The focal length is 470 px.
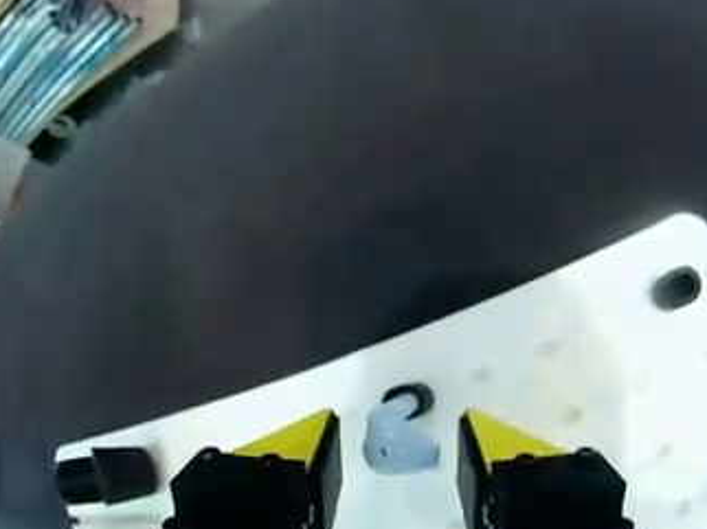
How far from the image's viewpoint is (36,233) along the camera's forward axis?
0.259 meters

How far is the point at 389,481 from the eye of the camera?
0.125 meters

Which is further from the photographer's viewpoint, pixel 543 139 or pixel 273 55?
pixel 273 55

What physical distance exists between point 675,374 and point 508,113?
0.322 feet

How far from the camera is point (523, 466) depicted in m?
0.081

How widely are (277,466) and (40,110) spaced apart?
182.6 centimetres

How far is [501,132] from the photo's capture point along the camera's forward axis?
14.3 cm

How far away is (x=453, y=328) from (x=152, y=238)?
5.69 inches

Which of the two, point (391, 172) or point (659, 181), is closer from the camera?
point (659, 181)

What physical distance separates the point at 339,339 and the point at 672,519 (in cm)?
11.6

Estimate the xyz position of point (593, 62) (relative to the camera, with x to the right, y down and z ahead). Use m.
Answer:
(0.081, -0.070, 0.134)

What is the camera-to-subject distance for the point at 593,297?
113mm

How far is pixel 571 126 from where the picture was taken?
0.438 ft

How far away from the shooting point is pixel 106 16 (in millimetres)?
1202

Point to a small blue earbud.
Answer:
(398, 440)

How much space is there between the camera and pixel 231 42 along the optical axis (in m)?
0.214

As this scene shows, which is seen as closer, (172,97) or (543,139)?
(543,139)

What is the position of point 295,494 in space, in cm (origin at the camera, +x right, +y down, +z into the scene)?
(-1.2, 4.4, 8.0)
